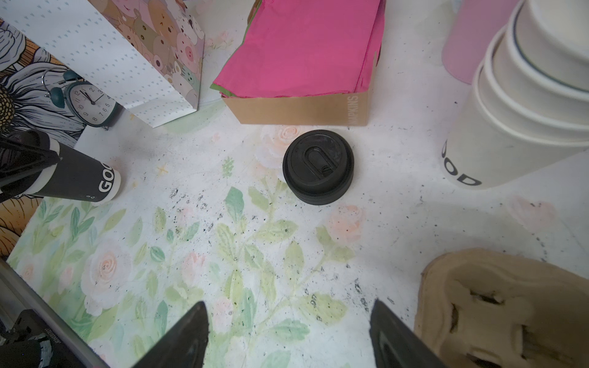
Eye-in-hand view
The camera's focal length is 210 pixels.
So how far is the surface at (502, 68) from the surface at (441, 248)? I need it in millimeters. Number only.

160

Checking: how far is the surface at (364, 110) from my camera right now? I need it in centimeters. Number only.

25.5

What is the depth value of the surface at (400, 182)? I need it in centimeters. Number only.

24.9

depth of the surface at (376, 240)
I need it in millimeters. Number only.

238

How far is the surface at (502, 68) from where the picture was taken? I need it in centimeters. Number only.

12.3

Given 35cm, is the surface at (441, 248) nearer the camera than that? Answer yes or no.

yes

